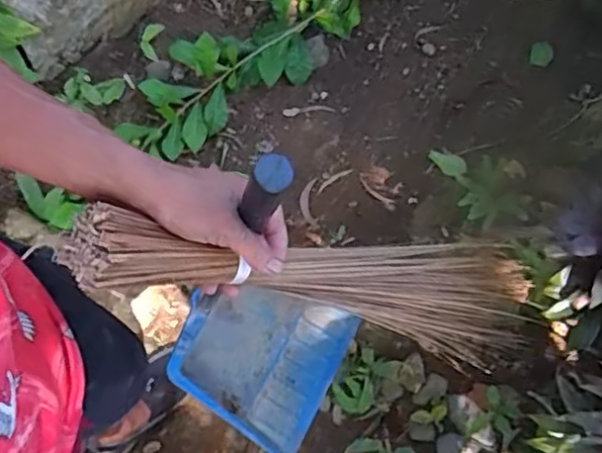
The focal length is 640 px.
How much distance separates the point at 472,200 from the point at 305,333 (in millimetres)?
561

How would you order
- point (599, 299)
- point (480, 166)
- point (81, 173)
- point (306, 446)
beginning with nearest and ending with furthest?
point (81, 173)
point (599, 299)
point (306, 446)
point (480, 166)

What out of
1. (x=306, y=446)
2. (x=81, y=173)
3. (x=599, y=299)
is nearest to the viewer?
(x=81, y=173)

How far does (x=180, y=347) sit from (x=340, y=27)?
966mm

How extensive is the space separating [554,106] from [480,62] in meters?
0.204

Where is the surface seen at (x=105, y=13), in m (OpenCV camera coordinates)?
(-0.434, -0.473, 1.412)

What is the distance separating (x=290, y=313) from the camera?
1.024 meters

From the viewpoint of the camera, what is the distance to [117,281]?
0.467m

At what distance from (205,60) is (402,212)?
0.560 meters

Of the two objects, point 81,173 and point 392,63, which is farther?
point 392,63

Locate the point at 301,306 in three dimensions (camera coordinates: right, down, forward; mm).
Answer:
(1, 127, 1035)

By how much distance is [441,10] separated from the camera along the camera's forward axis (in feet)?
5.278

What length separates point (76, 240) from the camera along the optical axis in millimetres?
473

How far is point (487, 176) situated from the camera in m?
1.464

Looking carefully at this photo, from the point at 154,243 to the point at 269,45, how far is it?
44.29 inches

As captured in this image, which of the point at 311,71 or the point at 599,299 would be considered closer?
the point at 599,299

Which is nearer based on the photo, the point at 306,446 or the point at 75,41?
the point at 306,446

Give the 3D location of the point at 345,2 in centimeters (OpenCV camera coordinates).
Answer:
(11.0, -55.4, 158.7)

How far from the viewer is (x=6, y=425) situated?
43.1cm

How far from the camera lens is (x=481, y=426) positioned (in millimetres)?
1190

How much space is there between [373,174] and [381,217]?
102 mm

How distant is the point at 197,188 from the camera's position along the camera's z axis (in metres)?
0.501

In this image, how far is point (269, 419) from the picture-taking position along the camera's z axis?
97.8 cm
